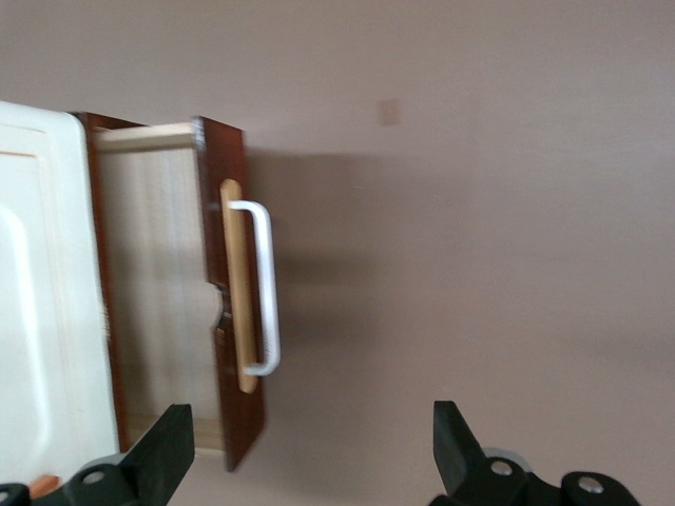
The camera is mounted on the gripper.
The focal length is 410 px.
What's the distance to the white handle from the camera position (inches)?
15.2 inches
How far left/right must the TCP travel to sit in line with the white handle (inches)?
left by 2.4 inches
